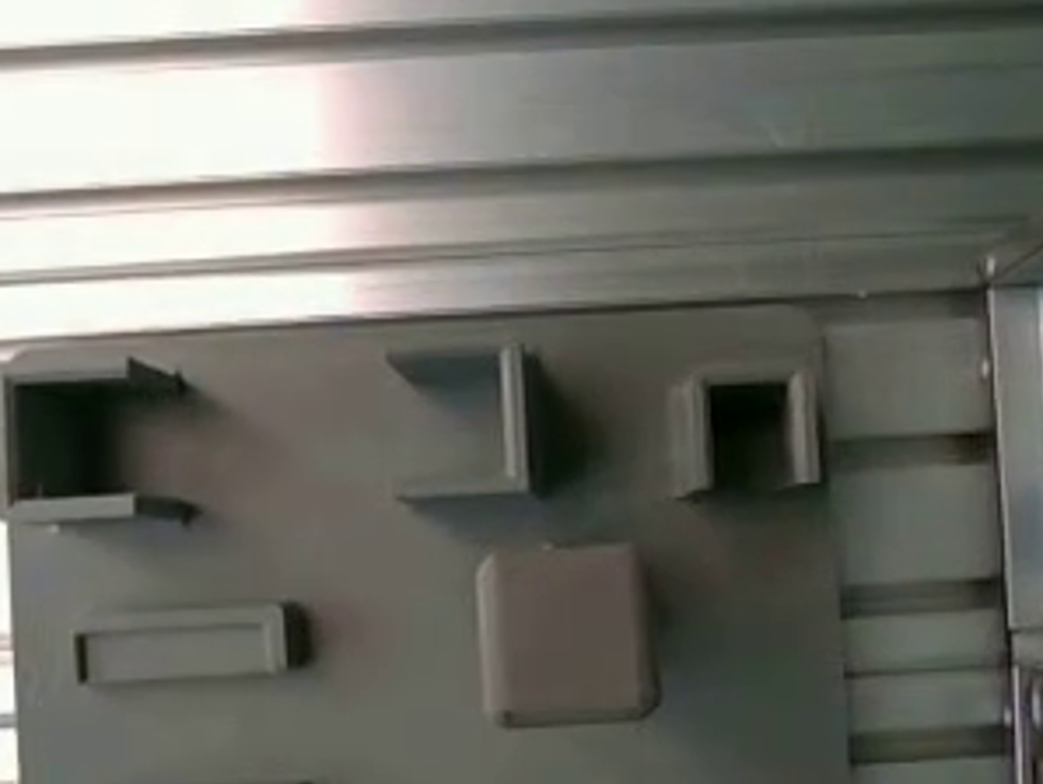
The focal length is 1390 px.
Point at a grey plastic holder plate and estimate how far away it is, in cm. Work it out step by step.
Location: (267, 656)
Endpoints: (18, 745), (840, 697)
Apparent span = sqrt((840 - 18)^2 + (745 - 697)^2) = 823 px
True span ≈ 21.7 cm
Distance from the camera = focal length * true span / apparent span = 1390 * 21.7 / 823 = 36.7 cm
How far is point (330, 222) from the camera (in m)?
0.38
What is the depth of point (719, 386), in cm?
33.5
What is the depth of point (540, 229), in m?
0.38
